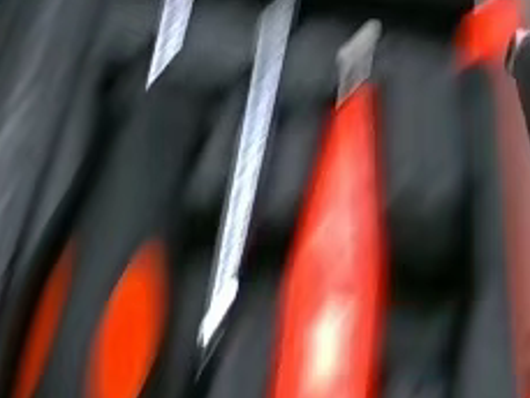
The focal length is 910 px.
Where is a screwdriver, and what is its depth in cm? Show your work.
Position in the image: (334, 295)
Opposite edges: (280, 309), (379, 320)
Size in pixels = √((379 - 280)² + (320 - 309)²) = 100 px
True size ≈ 1.9 cm
Distance from the camera = focal length · true size / size in pixels = 910 · 1.9 / 100 = 17.3 cm
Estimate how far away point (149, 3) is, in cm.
21.8
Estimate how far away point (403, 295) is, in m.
0.184
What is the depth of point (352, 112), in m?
0.202
